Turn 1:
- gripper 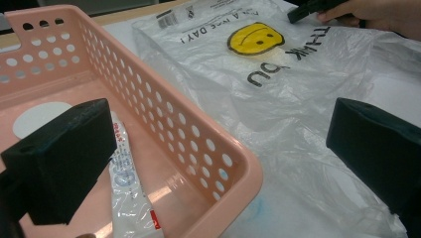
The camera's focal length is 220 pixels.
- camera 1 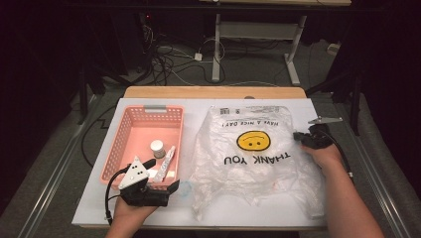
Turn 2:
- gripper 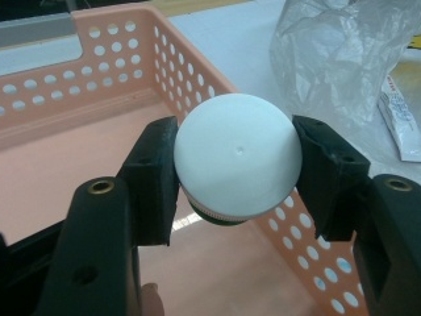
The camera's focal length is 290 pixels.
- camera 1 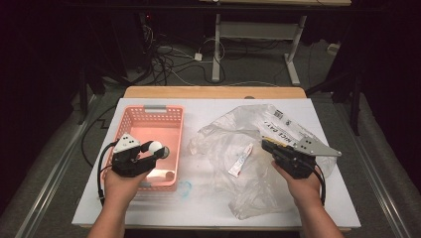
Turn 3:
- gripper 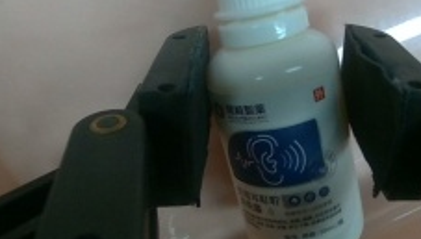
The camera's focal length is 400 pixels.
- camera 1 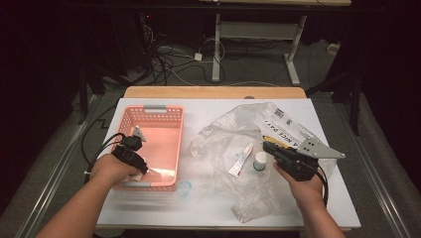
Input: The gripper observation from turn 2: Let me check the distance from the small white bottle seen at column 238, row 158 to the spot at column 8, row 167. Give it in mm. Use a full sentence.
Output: The distance separating the small white bottle seen at column 238, row 158 and the spot at column 8, row 167 is roughly 222 millimeters.
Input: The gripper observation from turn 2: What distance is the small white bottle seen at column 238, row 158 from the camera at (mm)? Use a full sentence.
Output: The small white bottle seen at column 238, row 158 has a depth from the camera of 81 millimeters.
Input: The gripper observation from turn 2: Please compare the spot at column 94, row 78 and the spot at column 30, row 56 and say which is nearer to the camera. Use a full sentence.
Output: Between the spot at column 94, row 78 and the spot at column 30, row 56, the one more in the foreground is the spot at column 94, row 78.
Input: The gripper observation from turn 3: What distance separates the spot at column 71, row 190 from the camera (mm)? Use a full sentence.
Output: The range from the camera to the spot at column 71, row 190 is 62 millimeters.
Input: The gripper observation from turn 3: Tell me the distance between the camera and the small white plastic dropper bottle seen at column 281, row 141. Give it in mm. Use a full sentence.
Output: The distance between the lens and the small white plastic dropper bottle seen at column 281, row 141 is 86 millimeters.
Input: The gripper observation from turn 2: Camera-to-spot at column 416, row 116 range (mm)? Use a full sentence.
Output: From the lens, the spot at column 416, row 116 is about 304 millimeters away.
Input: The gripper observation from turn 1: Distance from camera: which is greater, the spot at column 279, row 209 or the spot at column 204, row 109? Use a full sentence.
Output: Comparing the spot at column 279, row 209 with the spot at column 204, row 109, the object at greater depth is the spot at column 204, row 109.
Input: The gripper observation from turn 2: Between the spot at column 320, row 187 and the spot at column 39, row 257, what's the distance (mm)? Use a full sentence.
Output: The distance of the spot at column 320, row 187 from the spot at column 39, row 257 is about 73 millimeters.
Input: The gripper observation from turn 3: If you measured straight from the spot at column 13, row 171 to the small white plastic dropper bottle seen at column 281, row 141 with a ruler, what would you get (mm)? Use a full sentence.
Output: The direct distance between the spot at column 13, row 171 and the small white plastic dropper bottle seen at column 281, row 141 works out to 77 millimeters.
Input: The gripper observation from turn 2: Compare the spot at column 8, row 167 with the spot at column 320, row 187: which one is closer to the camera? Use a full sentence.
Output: Between the spot at column 8, row 167 and the spot at column 320, row 187, the lens is nearest to the spot at column 320, row 187.
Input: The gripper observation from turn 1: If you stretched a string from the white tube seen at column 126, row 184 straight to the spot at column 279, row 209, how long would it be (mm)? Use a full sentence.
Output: From the white tube seen at column 126, row 184 to the spot at column 279, row 209 it is 129 millimeters.
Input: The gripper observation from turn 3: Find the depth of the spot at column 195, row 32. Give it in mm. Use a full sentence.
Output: The distance between the lens and the spot at column 195, row 32 is 100 millimeters.
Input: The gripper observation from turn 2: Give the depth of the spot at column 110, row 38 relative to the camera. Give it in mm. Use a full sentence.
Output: The camera sees the spot at column 110, row 38 at a depth of 242 millimeters.
